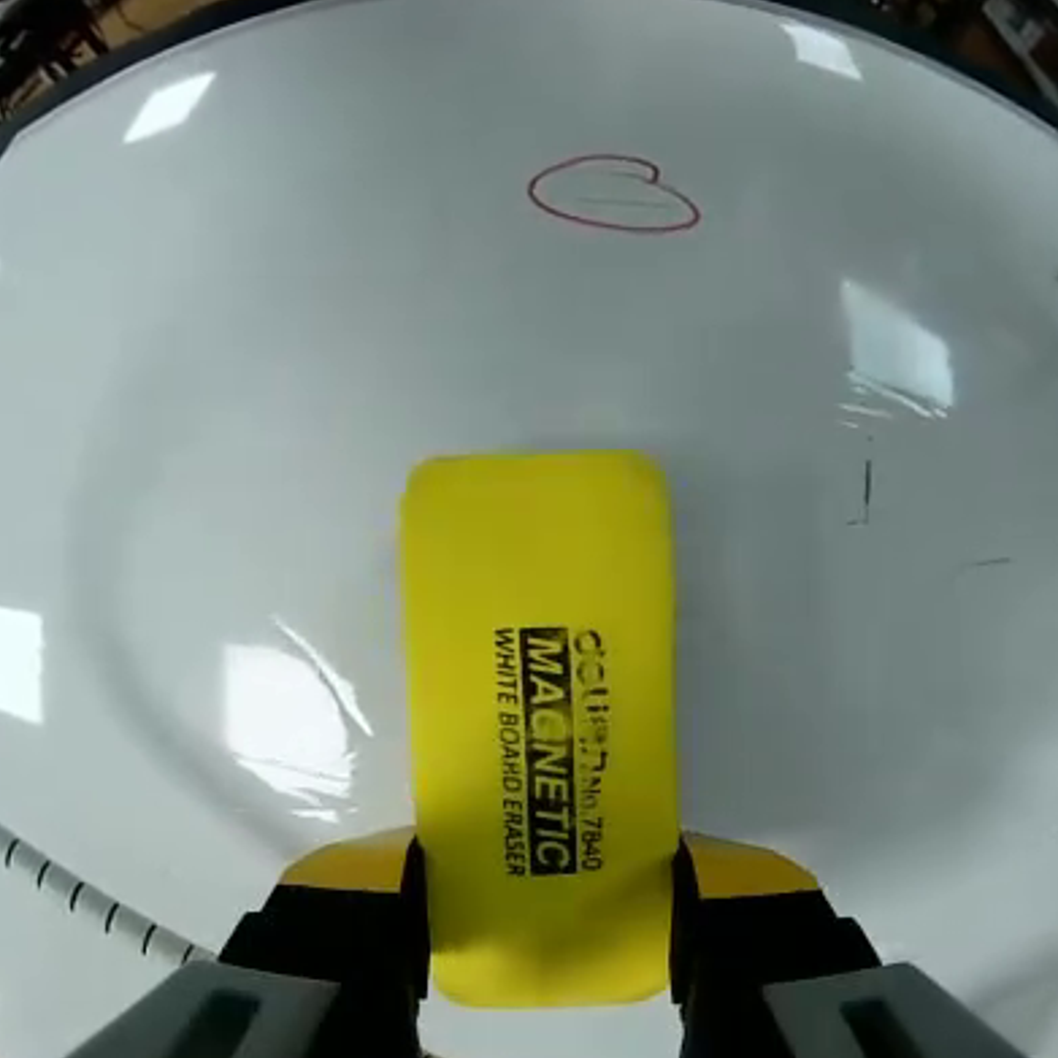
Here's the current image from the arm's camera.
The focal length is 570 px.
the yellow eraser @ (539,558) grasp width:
4.3 centimeters
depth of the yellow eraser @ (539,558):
9.2 centimeters
